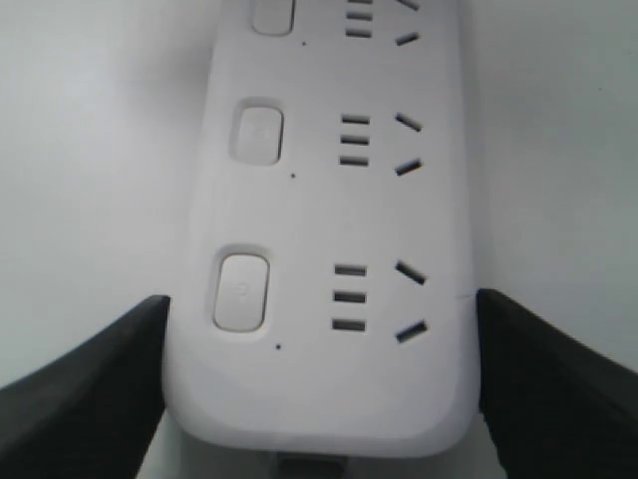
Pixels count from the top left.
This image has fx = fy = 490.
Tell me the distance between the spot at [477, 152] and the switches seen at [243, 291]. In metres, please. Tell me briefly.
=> They're about 0.102 m apart.
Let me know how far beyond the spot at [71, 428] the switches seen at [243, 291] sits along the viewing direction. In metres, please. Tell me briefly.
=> The switches seen at [243, 291] sits 0.031 m further back.
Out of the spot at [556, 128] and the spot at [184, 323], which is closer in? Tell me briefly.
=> The spot at [184, 323] is the nearer one.
